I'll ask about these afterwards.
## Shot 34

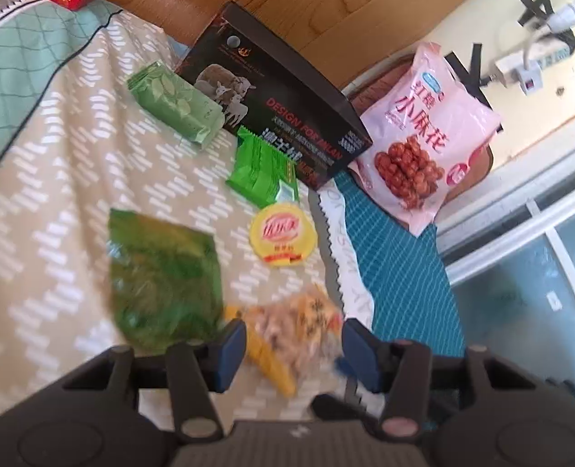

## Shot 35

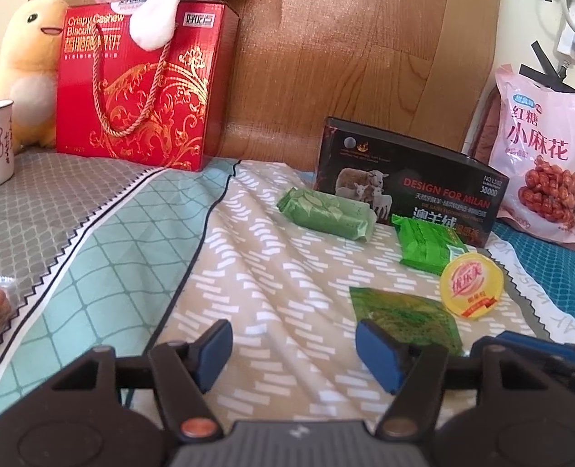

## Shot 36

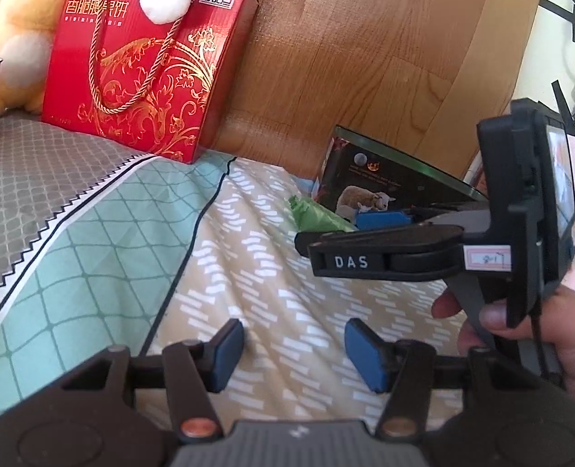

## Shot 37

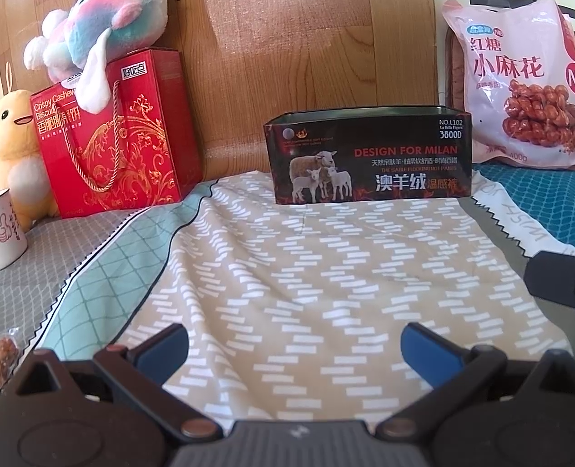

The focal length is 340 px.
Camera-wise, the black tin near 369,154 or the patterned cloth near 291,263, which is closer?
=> The patterned cloth
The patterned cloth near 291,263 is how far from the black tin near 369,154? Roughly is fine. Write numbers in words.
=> Fourteen centimetres
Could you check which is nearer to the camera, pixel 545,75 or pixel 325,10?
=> Pixel 545,75
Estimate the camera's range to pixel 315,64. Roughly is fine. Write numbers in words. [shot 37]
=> Forty-two centimetres
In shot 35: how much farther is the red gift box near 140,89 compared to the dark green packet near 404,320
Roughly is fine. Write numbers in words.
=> Fourteen centimetres
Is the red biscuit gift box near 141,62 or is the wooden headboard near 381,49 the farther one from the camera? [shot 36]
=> The wooden headboard
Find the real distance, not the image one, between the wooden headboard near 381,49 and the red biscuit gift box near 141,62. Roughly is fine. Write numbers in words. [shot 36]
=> Twenty-eight centimetres
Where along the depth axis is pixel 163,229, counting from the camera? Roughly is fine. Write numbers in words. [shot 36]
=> Twenty-two centimetres
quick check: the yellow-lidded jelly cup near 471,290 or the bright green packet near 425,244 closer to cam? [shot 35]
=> The yellow-lidded jelly cup
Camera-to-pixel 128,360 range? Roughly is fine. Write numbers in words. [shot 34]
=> Eight centimetres
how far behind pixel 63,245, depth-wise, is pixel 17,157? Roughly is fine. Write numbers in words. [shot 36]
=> Seven centimetres
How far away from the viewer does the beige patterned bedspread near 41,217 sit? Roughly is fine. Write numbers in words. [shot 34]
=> Thirteen centimetres
